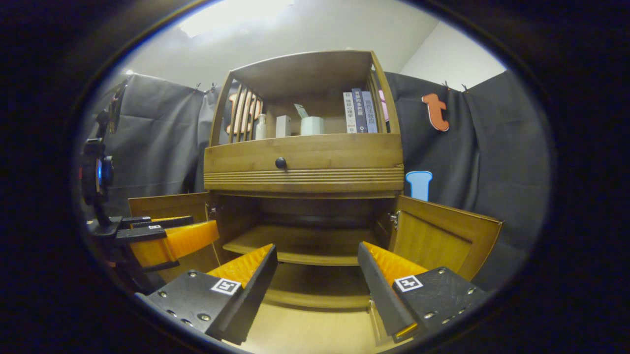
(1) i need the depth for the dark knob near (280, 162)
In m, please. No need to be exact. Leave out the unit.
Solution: 0.33
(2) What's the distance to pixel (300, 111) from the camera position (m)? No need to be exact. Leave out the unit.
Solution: 0.55
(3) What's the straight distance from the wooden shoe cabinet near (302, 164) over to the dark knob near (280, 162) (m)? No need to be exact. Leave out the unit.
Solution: 0.05
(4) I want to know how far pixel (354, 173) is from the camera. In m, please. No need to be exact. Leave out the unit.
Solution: 0.32
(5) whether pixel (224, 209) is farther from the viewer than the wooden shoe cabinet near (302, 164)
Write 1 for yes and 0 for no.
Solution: 1
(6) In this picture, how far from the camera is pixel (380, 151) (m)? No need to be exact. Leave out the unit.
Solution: 0.32
